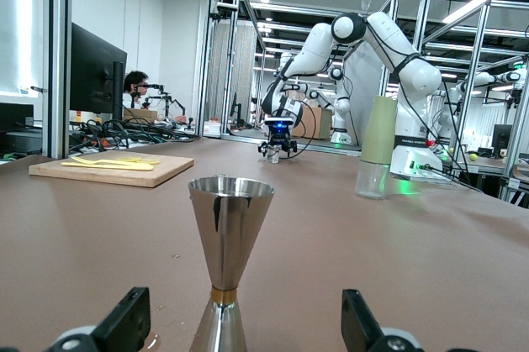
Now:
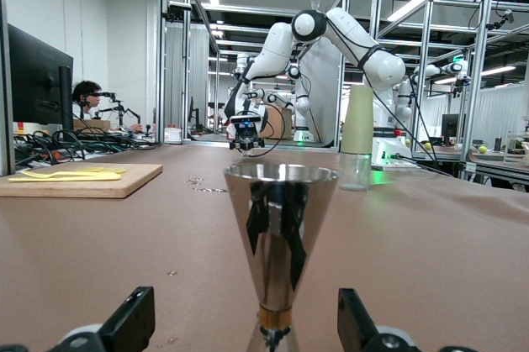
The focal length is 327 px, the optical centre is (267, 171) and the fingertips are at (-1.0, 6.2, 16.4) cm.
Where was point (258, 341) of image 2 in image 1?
[209, 312]
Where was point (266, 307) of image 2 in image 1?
[216, 287]
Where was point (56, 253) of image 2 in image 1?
[89, 230]
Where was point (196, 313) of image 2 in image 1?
[185, 290]
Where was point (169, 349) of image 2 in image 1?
[156, 313]
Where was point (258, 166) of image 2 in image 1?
[219, 180]
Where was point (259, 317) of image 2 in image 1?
[211, 294]
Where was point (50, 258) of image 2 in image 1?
[84, 234]
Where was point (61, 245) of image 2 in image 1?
[94, 224]
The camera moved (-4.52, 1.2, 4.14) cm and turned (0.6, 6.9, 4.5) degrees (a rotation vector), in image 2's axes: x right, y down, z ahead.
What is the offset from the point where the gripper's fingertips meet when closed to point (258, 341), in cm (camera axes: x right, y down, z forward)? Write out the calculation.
In image 1: (209, 312)
Lens distortion: small
With the camera's turn undone = (209, 312) rotated by (-0.6, -6.9, -4.5) degrees = (179, 326)
Parallax in x = 179 - 258 = -79 px
Pixels from centre = 179 - 267 = -88 px
Depth = (focal length * move right - pixels from centre * move ahead) / parallax = (327 * (-4.52) - (-88) * 4.14) / (-79) = (-1478.04 - (-364.32)) / (-79) = -1113.72 / (-79) = 14.1 cm
Right of the camera = (x - centre x) * depth / focal length = (258 - 267) * 14.1 / 327 = -0.4 cm
Down from the camera = (y - centre y) * depth / focal length = (341 - 171) * 14.1 / 327 = 7.3 cm
Offset = (right, down, depth) - fingertips = (-0.4, 7.3, 14.1) - (-1.0, 6.2, 16.4) = (0.6, 1.1, -2.3) cm
If I closed now, would that point be between the fingertips? maybe
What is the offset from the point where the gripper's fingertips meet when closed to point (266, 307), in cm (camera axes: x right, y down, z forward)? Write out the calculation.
In image 1: (216, 287)
Lens distortion: small
With the camera's turn undone = (216, 287) rotated by (-0.6, -6.9, -4.5) degrees = (184, 299)
Parallax in x = 184 - 266 = -82 px
Pixels from centre = 184 - 267 = -83 px
Depth = (focal length * move right - pixels from centre * move ahead) / parallax = (327 * (-4.52) - (-83) * 4.14) / (-82) = (-1478.04 - (-343.62)) / (-82) = -1134.42 / (-82) = 13.8 cm
Right of the camera = (x - centre x) * depth / focal length = (266 - 267) * 13.8 / 327 = 0.0 cm
Down from the camera = (y - centre y) * depth / focal length = (307 - 171) * 13.8 / 327 = 5.7 cm
Offset = (right, down, depth) - fingertips = (0.0, 5.7, 13.8) - (-1.0, 6.2, 16.4) = (1.0, -0.5, -2.6) cm
If I closed now, would that point be between the fingertips? yes
